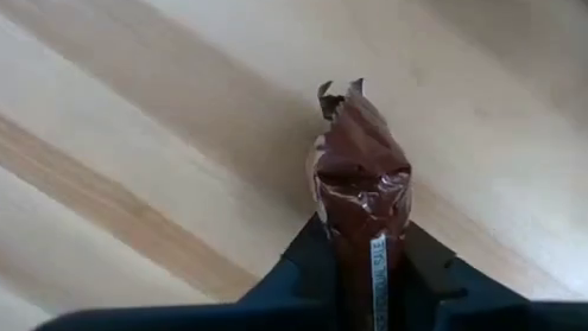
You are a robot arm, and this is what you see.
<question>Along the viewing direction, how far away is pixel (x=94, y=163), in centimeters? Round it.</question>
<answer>Its depth is about 13 cm.</answer>
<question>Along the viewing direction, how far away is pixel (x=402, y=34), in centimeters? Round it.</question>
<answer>Its depth is about 10 cm.</answer>
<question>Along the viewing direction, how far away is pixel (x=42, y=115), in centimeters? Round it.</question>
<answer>Its depth is about 12 cm.</answer>
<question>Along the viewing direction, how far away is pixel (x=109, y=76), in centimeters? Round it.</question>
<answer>Its depth is about 12 cm.</answer>
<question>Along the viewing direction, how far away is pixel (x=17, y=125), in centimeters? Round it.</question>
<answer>Its depth is about 12 cm.</answer>
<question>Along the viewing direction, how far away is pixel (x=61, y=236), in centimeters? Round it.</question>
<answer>Its depth is about 14 cm.</answer>
